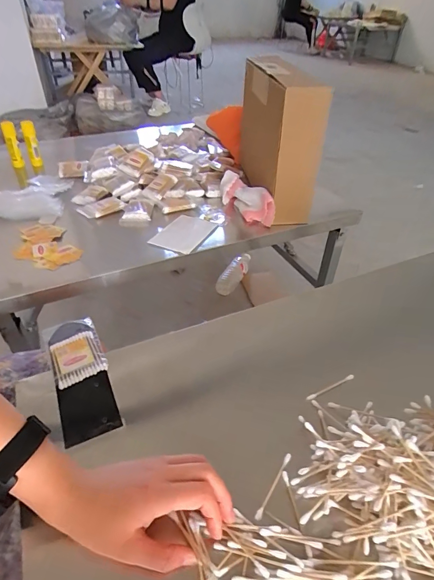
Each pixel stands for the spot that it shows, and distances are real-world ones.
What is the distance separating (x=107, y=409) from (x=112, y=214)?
49.2 cm

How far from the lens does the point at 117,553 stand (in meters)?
0.289

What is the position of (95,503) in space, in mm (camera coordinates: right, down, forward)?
(-98, 173, 294)

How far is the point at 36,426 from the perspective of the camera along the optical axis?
0.307 meters

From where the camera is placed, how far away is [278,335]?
1.919 metres

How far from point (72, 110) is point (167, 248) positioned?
7.765 ft

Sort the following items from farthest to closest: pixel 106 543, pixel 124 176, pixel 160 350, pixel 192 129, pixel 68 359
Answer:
pixel 160 350 > pixel 192 129 > pixel 124 176 > pixel 68 359 > pixel 106 543

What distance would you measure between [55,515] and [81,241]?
520mm

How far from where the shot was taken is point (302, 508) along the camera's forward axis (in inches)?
13.54

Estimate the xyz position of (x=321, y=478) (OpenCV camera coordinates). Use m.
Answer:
(0.101, 0.181, 0.350)

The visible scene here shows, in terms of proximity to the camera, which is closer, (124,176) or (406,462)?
(406,462)

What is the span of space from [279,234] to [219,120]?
50.5 centimetres

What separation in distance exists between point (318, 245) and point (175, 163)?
2.959 feet

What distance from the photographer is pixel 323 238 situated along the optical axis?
5.136 ft

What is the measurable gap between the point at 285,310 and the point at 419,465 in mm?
1569

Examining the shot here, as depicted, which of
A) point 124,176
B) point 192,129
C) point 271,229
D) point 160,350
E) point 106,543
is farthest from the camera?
point 160,350

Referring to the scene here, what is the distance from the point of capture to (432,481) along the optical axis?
296 millimetres

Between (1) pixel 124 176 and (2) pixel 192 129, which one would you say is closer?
(1) pixel 124 176

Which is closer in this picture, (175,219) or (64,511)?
(64,511)

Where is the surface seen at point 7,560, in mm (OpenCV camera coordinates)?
(-231, 297, 400)

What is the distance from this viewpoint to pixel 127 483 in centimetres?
30.3

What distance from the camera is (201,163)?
3.086 ft

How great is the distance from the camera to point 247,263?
1423mm
